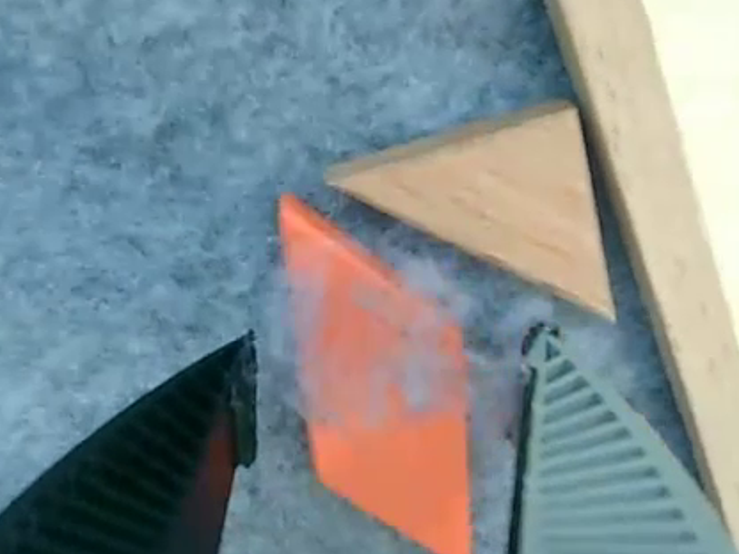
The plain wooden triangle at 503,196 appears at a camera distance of 0.109 metres.
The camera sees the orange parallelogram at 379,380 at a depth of 0.117 metres.
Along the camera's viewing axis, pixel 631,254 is 0.118 metres out.
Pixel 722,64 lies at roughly 0.109 metres from the camera.
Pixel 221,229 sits 0.117 metres from the camera.
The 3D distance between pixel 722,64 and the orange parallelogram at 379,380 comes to 0.062 metres.
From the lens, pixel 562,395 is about 0.109 metres away.
